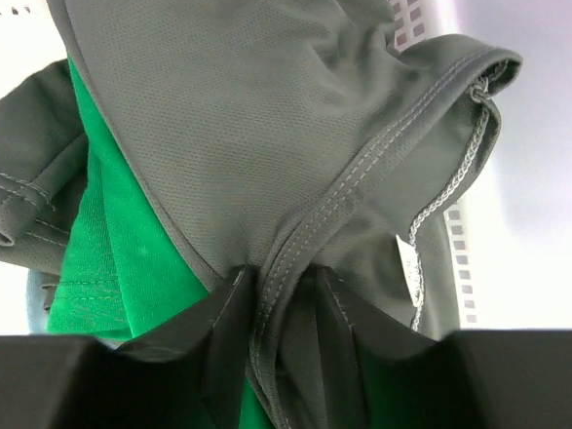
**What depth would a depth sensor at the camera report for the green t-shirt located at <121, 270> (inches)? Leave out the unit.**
5.2

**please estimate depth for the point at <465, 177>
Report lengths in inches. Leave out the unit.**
6.4

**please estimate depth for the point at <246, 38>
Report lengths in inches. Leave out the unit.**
5.3

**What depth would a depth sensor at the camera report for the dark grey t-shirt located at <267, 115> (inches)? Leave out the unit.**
4.9

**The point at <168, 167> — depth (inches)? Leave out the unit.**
4.8

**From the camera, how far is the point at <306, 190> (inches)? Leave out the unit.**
4.9

